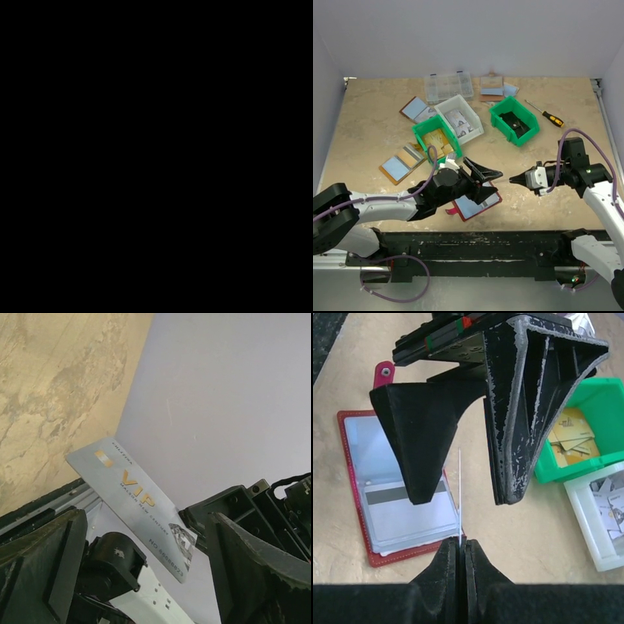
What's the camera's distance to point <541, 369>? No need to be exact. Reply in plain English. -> That's 0.15 m.
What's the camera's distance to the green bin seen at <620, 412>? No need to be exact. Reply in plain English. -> That's 0.48 m.
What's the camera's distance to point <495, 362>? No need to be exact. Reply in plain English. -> That's 0.14 m.
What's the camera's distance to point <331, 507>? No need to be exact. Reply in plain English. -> That's 0.29 m.
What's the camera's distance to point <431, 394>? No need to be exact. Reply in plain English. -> That's 0.22 m.
